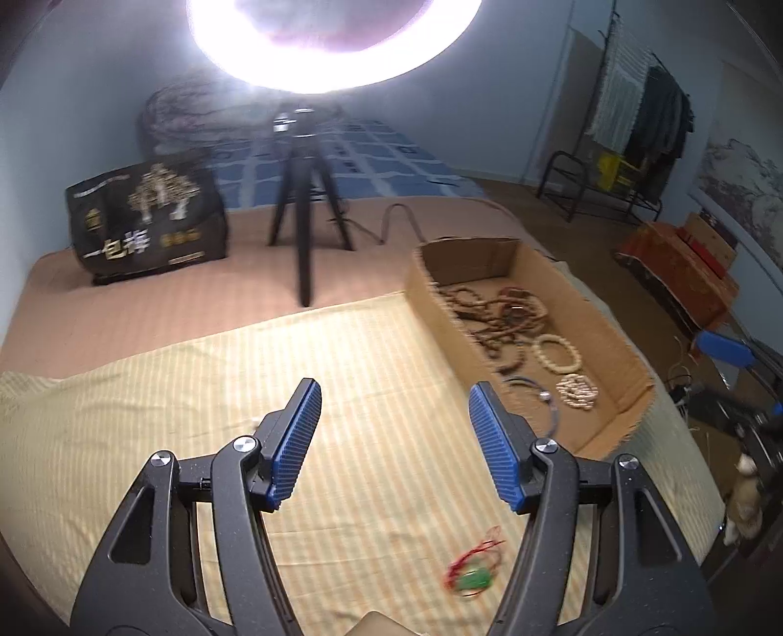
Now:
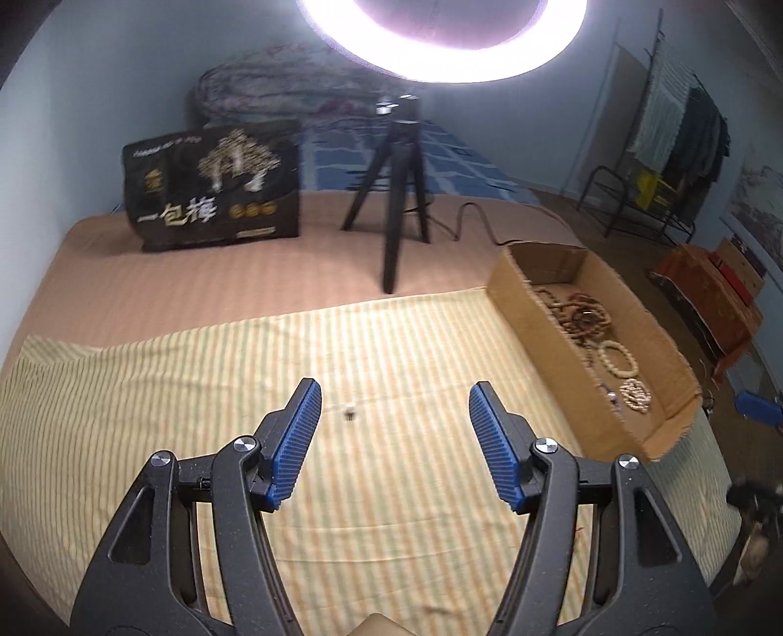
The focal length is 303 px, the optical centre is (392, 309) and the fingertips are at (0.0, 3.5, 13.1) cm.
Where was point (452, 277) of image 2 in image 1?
[371, 283]
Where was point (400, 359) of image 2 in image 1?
[307, 373]
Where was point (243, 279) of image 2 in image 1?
[174, 304]
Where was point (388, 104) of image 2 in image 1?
[285, 120]
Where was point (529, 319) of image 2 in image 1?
[439, 323]
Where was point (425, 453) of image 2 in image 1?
[327, 464]
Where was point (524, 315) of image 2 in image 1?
[435, 318]
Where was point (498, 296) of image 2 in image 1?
[415, 300]
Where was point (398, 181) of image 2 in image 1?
[301, 195]
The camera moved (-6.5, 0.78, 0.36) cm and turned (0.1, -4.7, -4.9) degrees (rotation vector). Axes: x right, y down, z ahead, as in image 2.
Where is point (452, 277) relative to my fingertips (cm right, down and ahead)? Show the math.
In image 1: (371, 283)
Lens distortion: small
Corrected for the turn = (371, 283) rotated by (-0.1, 4.7, 4.9) degrees = (398, 283)
Disparity in x = 398 - 452 = -54 px
Pixels from centre = 398 - 392 = 6 px
Depth = (focal length · move right - pixels from centre · move ahead) / disparity = (303 · (-6.5) - 6 · 0.36) / (-54) = (-1969.5 - 2.16) / (-54) = -1971.66 / (-54) = 36.5 cm
Right of the camera ≈ 7.4 cm
Down from the camera ≈ -4.0 cm
From the fingertips = (right, down, depth) - fingertips = (7.4, -4.0, 36.5) - (0.0, 3.5, 13.1) = (7.4, -7.5, 23.4) cm
Is that point where the fingertips would close? no
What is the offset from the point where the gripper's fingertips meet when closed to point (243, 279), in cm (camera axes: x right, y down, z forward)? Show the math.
In image 1: (174, 304)
Lens distortion: too large to triangulate
Depth ≈ 30.0 cm
Right of the camera ≈ -16.2 cm
Down from the camera ≈ -3.3 cm
From the fingertips = (right, down, depth) - fingertips = (-16.2, -3.3, 30.0) - (0.0, 3.5, 13.1) = (-16.2, -6.8, 16.9) cm
Is that point where the fingertips would close? no
